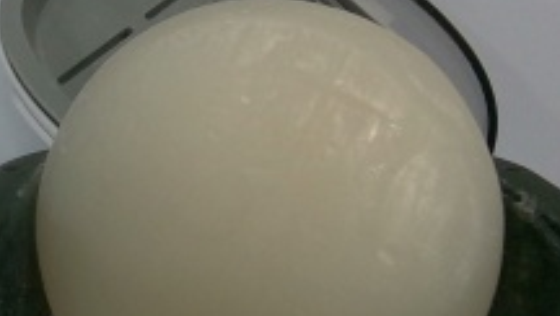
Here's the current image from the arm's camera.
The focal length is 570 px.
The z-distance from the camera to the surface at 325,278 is 7.2 cm.
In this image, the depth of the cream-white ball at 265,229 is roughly 7.2 cm.
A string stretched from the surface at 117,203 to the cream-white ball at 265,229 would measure 2.0 cm.
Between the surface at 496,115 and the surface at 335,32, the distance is 13.3 cm.
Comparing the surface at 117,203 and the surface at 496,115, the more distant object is the surface at 496,115.
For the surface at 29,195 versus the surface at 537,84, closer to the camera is the surface at 29,195.
